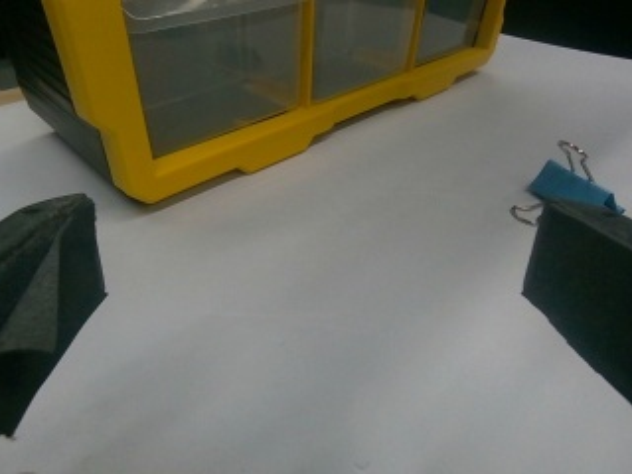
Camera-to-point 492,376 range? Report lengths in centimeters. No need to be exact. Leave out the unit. 16
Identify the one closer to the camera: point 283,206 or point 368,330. point 368,330
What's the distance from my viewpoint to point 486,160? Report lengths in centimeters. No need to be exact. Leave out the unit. 30
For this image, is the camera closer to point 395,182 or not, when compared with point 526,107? Yes
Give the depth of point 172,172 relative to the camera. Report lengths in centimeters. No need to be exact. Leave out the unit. 22
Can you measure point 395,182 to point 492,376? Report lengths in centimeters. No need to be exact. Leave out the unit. 14
